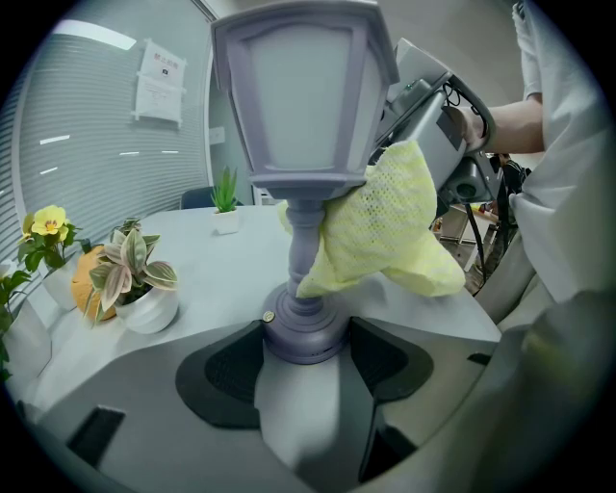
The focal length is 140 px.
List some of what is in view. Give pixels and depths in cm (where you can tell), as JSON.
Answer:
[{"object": "cloth", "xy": [385, 226], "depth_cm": 5.6}, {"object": "white pot", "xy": [136, 284]}]

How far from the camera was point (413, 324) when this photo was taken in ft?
0.36

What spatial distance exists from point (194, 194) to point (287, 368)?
97.5 centimetres

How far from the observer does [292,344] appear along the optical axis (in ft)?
0.27

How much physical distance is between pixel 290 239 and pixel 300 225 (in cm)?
19.8

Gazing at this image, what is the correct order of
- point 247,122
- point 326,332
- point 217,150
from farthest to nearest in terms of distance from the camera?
point 217,150 > point 326,332 > point 247,122

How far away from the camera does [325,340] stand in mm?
85

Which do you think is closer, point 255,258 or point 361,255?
point 361,255

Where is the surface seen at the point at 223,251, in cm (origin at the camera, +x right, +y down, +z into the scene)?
(-13.7, 0.7, 21.6)

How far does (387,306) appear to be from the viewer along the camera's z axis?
5.18 inches

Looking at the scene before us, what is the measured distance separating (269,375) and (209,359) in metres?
0.06

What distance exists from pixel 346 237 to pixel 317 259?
22 mm

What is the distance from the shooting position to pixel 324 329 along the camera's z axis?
0.09 meters

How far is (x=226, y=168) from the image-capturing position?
0.24 metres

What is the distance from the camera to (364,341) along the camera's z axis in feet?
0.23

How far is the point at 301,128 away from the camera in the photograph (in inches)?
1.35

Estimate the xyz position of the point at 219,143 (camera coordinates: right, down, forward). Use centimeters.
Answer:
(-112.2, -132.5, 144.1)

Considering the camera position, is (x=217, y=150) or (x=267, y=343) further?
(x=217, y=150)
